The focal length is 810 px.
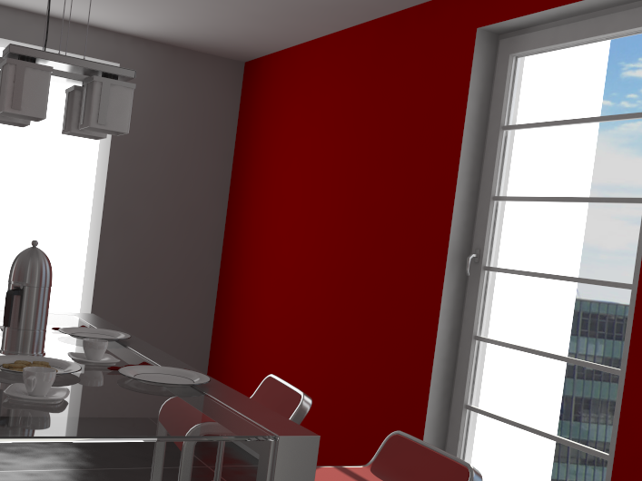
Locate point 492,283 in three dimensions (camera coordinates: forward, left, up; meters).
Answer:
(3.55, -0.74, -0.19)

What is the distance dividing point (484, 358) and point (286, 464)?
7.19 ft

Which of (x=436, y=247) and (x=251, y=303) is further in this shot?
(x=251, y=303)

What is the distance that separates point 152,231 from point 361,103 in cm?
191

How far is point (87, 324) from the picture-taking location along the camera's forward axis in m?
2.67

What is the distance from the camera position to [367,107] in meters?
4.34

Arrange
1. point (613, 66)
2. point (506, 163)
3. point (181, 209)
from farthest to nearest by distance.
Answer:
point (181, 209) → point (506, 163) → point (613, 66)

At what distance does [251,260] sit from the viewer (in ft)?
17.6

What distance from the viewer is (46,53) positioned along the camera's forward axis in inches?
72.9

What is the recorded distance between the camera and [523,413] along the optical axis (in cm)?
331

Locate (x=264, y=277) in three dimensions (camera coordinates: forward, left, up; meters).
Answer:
(5.16, 0.36, -0.24)

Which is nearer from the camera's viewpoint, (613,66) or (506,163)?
(613,66)

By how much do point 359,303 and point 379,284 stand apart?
194mm

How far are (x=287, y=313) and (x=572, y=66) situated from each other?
226cm

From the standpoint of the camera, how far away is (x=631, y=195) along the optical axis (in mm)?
2994

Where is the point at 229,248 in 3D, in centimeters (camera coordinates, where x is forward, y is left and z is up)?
(569, 65, -6)

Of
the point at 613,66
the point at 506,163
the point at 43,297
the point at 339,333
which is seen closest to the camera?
the point at 43,297

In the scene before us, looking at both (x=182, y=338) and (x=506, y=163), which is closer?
(x=506, y=163)

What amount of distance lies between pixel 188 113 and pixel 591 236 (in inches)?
129

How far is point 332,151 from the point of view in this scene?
4.60 meters

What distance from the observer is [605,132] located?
3130mm

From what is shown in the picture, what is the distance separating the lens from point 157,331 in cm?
558

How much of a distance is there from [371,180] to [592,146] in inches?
51.5
